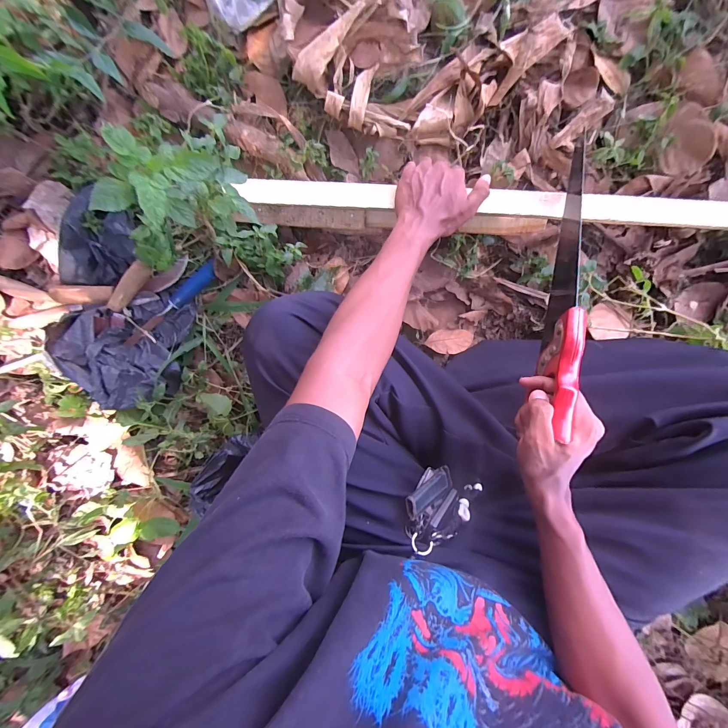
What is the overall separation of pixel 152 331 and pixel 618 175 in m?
0.741

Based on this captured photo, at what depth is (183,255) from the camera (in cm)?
50.6

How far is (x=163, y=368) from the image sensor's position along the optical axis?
472mm

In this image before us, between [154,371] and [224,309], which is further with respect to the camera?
[224,309]

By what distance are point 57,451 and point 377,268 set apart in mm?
560

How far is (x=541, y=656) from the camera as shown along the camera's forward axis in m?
0.333

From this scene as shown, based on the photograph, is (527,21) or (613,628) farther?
(527,21)

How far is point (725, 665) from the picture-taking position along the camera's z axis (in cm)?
55.8

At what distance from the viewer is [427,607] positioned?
11.48 inches

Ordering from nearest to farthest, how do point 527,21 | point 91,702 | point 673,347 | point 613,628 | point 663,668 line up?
point 91,702 < point 613,628 < point 673,347 < point 527,21 < point 663,668

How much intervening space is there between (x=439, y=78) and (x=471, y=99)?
2.15 inches

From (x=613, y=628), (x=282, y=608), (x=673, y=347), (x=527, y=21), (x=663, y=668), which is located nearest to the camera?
(x=282, y=608)

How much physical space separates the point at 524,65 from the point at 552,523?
578 millimetres

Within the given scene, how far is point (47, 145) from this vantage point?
482 millimetres

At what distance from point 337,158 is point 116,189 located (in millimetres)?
320

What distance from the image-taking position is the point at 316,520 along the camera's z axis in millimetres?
220

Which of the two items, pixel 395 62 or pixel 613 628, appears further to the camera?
pixel 395 62

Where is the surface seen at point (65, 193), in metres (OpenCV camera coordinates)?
(-0.420, -0.241, 0.470)

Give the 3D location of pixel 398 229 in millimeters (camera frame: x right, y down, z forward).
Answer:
(42, -167, 414)

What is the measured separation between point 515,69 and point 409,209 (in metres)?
0.254

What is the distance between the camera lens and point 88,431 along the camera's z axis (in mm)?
540

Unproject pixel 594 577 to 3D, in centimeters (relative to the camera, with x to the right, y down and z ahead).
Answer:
(21.9, 20.3, 31.7)

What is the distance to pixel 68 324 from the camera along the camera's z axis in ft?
1.514
